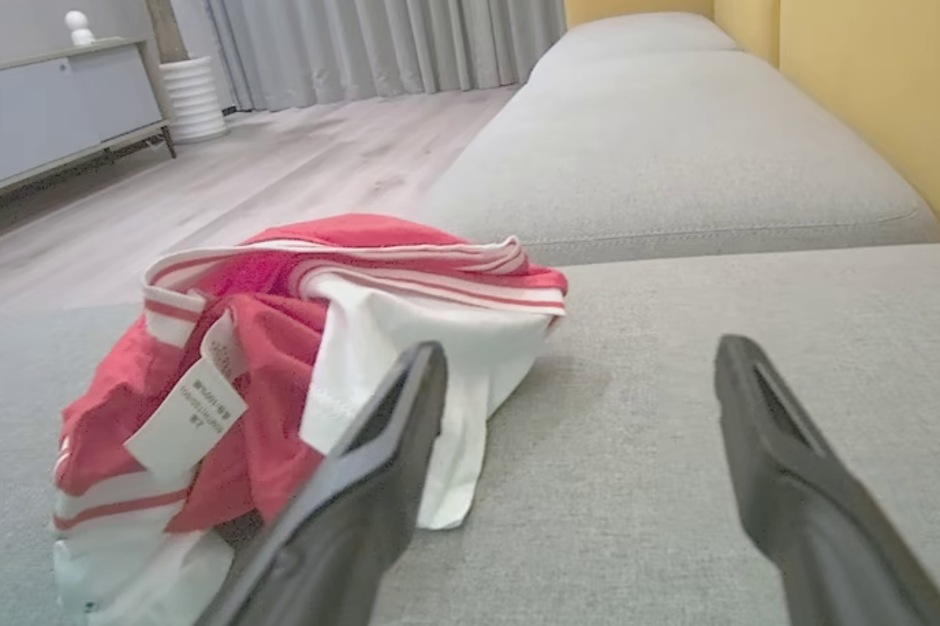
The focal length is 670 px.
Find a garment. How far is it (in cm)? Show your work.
Position in the image: (294, 309)
Edge pixels: (58, 500), (563, 281)
Apparent size = sqrt((563 - 58)^2 + (500 - 281)^2) = 550 px
Actual size ≈ 20.7 cm
Depth = focal length * actual size / apparent size = 670 * 20.7 / 550 = 25.2 cm
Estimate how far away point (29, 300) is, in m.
1.606
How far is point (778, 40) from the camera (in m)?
1.550
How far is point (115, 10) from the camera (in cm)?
302.2
